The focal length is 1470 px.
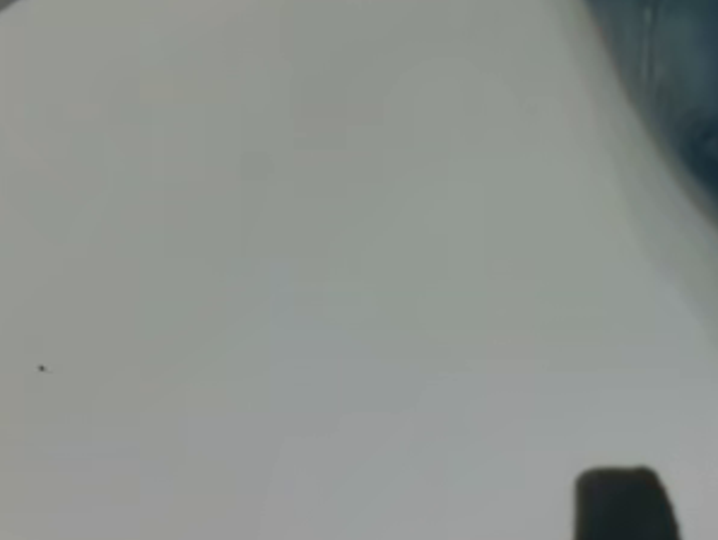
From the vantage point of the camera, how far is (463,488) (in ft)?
1.68

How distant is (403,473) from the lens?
51.7 centimetres

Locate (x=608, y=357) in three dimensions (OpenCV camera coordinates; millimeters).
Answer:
(87, 31, 511)

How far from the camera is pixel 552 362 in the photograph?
51.5 cm

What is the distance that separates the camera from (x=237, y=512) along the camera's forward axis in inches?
20.62

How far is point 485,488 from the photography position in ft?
1.68

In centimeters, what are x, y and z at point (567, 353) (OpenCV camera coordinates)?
(7.3, 2.9, 51.5)

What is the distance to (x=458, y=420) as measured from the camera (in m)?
0.52

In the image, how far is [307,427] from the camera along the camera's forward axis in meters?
0.53

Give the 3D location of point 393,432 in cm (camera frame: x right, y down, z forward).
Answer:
(1.2, 5.7, 52.1)

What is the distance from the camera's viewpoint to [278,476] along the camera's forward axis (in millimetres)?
525

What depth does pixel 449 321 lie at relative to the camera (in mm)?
530
